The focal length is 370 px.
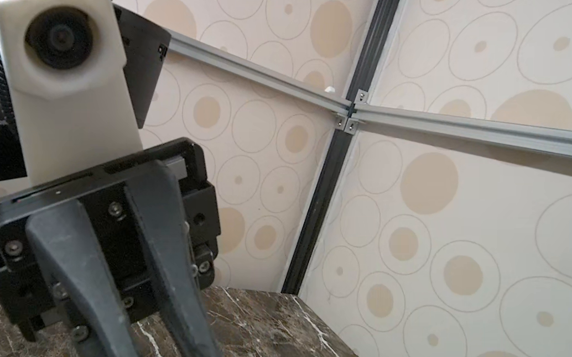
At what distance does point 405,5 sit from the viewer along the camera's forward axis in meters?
0.867

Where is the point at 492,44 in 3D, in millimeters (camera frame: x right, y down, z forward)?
(318, -202, 711)

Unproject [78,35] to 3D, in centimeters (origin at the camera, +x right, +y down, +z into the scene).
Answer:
(-6.3, -4.2, 10.3)

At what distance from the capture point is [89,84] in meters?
0.112

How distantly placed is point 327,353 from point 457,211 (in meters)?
0.314

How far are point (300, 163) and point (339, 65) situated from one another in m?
0.217

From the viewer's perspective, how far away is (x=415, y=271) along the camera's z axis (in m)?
0.728

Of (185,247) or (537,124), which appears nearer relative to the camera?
(185,247)

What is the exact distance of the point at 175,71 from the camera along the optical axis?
674 mm

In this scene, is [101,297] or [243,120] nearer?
[101,297]

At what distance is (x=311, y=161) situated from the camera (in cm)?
90.2

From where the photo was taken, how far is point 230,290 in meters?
0.774

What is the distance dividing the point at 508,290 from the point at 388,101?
39.5cm

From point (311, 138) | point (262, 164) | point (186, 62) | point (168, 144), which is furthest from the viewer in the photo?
point (311, 138)

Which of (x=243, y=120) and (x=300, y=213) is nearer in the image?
(x=243, y=120)

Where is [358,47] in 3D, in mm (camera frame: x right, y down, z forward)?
(146, -270, 894)

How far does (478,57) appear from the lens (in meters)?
0.722

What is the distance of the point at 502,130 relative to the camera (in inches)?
25.01

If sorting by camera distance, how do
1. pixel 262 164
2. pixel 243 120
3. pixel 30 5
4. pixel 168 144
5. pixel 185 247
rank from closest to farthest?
pixel 30 5 < pixel 185 247 < pixel 168 144 < pixel 243 120 < pixel 262 164

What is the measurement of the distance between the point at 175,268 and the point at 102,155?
67mm

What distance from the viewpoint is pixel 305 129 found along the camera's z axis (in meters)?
0.870

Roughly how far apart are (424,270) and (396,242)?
6.9cm

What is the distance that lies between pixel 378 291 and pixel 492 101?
36.0cm
